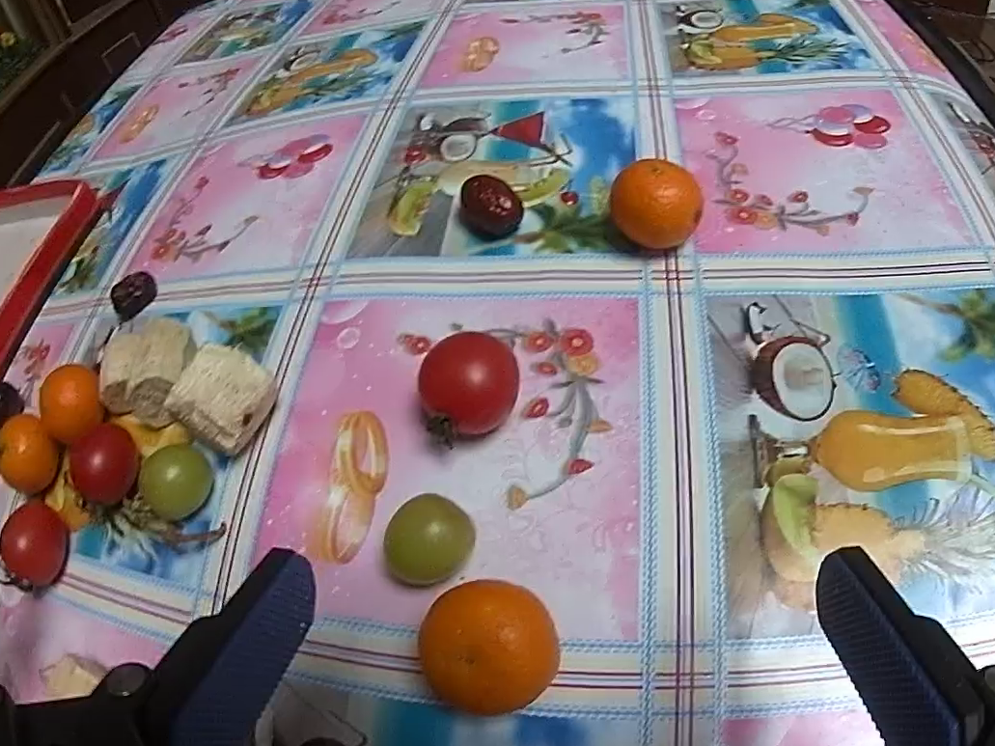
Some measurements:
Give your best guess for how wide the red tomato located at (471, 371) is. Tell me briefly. roughly 3.1 cm
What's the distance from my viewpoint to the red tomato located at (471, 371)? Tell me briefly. Depth: 17.2 cm.
